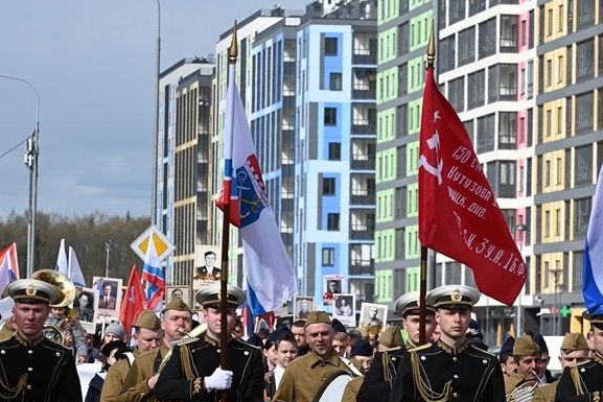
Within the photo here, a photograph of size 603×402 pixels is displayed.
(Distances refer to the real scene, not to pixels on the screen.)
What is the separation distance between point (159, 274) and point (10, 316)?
88.5ft

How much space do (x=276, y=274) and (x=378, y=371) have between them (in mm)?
3412

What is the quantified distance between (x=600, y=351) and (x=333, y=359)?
2831 mm

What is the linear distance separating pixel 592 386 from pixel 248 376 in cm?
206

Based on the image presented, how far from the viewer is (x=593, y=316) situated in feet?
43.6

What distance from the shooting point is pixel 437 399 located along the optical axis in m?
12.2

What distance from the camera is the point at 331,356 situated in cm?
1545

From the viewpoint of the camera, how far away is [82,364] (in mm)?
21255

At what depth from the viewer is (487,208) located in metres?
15.6

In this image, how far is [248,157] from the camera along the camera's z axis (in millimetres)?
15650

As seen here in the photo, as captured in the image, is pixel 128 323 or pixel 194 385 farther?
pixel 128 323

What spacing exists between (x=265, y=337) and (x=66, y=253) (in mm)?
16584

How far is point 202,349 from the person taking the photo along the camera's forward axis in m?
13.2

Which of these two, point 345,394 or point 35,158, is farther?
point 35,158

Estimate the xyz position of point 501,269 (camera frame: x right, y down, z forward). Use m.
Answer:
(1.40, 0.48, 15.31)

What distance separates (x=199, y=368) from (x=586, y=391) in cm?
233

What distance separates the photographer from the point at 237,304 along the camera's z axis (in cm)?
1364

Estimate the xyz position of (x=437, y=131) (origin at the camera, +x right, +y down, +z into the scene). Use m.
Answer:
(0.96, -0.49, 15.43)

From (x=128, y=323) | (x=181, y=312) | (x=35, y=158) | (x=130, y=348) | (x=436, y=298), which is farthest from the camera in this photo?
(x=35, y=158)

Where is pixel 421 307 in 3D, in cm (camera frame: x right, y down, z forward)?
(74, 65, 1339)

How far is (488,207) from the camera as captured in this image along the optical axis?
614 inches

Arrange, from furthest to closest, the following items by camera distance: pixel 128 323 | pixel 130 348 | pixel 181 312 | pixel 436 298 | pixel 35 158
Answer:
pixel 35 158 > pixel 128 323 > pixel 130 348 > pixel 181 312 > pixel 436 298
